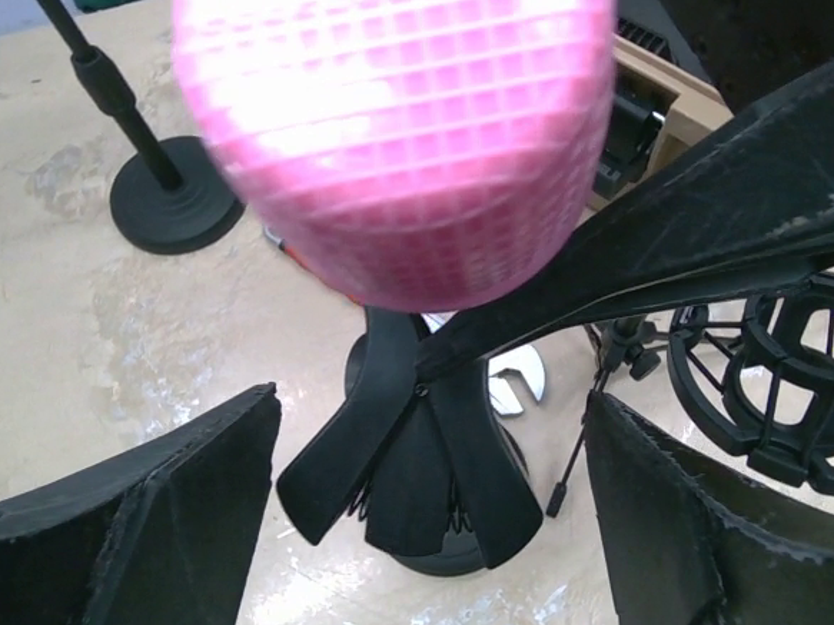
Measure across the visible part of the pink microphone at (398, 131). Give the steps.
Actual span ≈ 3.4 cm
Opposite edges: (200, 131), (604, 131)
Span in the image = 604 − 200 = 404 px
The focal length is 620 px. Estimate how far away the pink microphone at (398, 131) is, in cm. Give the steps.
Distance = focal length × actual span ÷ span in the image = 620 × 3.4 ÷ 404 = 5.2 cm
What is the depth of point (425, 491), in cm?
12.0
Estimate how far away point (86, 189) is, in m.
0.513
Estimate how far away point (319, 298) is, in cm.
47.0
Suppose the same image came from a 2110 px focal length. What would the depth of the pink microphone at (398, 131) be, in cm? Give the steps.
Distance = focal length × actual span ÷ span in the image = 2110 × 3.4 ÷ 404 = 17.8 cm
